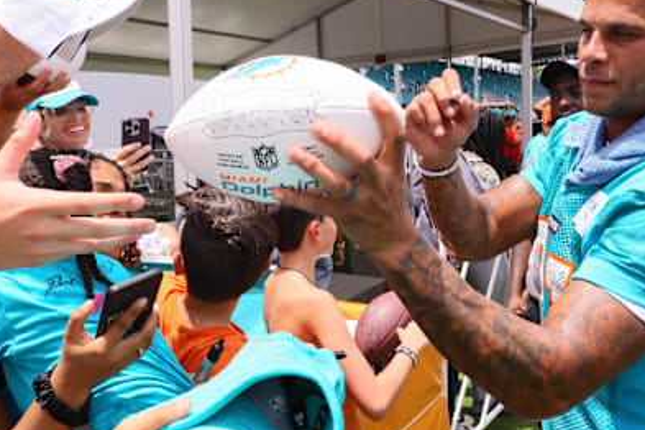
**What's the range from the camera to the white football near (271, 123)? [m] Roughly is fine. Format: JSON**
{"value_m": 0.74}

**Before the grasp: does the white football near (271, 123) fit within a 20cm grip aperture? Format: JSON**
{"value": true}

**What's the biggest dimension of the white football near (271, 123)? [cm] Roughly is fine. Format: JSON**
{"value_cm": 26}

